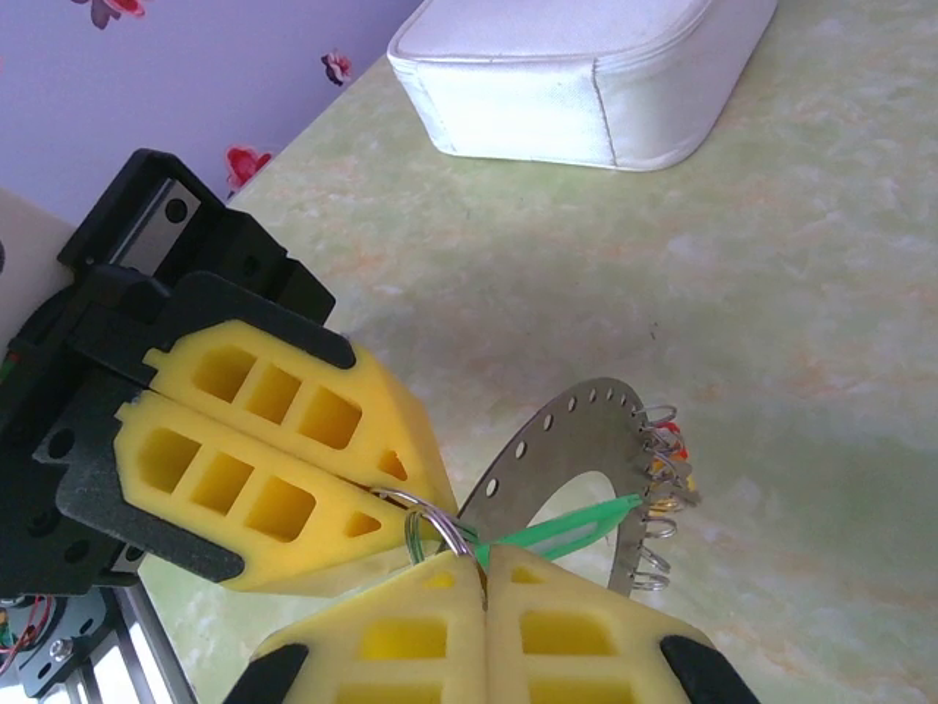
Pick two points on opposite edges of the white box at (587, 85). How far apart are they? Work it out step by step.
True size ~ 25.2 cm
Endpoints: (403, 85), (733, 85)
Size in pixels = 733 - 403 = 330 px
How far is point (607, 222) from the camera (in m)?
0.400
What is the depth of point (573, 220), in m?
0.414
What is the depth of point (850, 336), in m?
0.293
